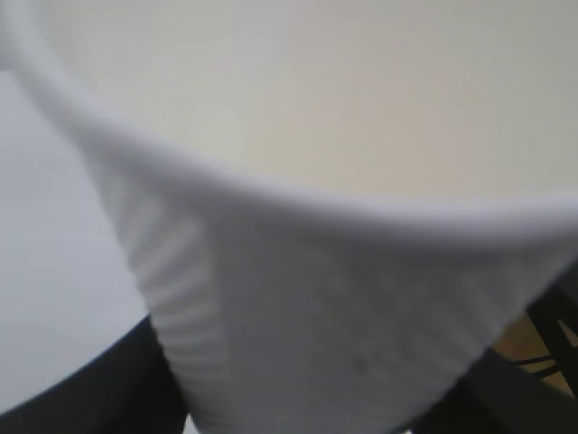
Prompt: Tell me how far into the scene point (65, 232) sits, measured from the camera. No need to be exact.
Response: approximately 36 cm

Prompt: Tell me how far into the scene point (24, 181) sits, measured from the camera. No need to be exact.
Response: approximately 40 cm

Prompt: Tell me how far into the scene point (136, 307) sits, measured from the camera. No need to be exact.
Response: approximately 31 cm

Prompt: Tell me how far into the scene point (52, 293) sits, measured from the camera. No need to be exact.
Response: approximately 31 cm

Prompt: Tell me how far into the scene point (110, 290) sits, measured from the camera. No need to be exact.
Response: approximately 32 cm

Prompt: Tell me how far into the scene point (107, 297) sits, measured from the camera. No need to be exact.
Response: approximately 31 cm

